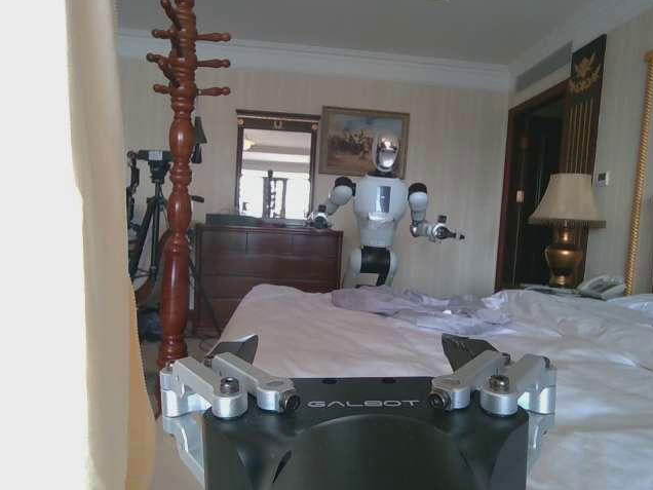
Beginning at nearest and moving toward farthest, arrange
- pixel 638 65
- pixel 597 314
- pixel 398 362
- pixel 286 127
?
pixel 398 362, pixel 597 314, pixel 638 65, pixel 286 127

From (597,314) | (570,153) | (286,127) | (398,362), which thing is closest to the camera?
(398,362)

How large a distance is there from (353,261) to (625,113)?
188.9 cm

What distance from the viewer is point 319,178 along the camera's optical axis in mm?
3690

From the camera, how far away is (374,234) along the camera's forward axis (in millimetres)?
2177

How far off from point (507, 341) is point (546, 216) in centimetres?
167.6

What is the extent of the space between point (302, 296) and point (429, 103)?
2789 mm

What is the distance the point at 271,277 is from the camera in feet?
10.655

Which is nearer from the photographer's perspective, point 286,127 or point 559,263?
point 559,263

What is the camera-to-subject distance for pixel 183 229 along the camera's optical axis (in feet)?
4.366

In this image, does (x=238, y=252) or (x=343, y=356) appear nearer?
(x=343, y=356)

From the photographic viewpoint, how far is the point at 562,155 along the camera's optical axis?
296.9cm

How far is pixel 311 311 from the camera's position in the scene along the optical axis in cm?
138.7

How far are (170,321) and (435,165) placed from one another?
305.8 cm

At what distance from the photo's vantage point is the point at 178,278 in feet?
4.419

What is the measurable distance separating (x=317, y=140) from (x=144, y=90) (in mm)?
1574

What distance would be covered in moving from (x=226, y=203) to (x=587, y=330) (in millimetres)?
3012

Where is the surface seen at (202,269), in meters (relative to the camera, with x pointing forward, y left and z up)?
(3.182, 0.970, -0.194)

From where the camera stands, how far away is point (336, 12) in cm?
303.3

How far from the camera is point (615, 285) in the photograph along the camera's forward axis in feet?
7.339

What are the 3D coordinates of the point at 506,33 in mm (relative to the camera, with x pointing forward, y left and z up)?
(3190, -1428, 1677)

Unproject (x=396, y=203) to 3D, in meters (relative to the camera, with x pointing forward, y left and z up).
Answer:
(2.132, -0.371, 0.216)

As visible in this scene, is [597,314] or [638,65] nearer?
[597,314]
